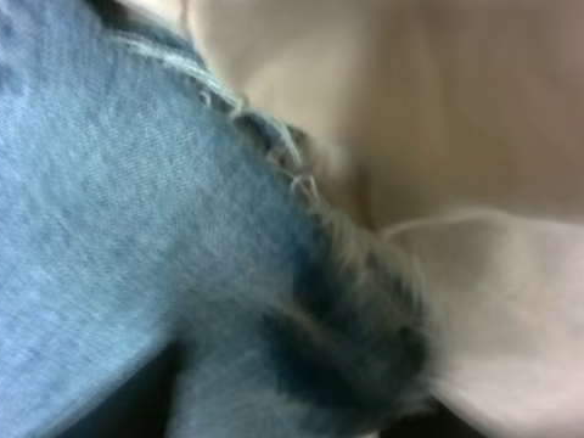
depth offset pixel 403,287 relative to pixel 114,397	2.0 centimeters
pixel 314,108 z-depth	7.1 centimeters
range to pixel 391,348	8.7 centimeters
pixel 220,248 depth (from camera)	8.4 centimeters
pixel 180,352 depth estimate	9.8 centimeters
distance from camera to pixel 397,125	7.1 centimeters
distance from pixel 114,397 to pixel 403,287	5.8 centimeters
